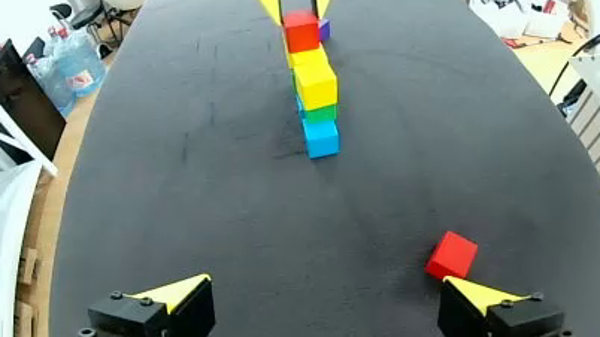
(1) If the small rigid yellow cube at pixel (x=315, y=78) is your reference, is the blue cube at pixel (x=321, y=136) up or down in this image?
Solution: down
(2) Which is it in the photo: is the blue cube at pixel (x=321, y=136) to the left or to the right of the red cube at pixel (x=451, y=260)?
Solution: left
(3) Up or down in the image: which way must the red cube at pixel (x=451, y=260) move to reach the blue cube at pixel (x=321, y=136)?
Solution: up
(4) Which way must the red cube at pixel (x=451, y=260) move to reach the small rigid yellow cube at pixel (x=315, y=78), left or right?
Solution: left
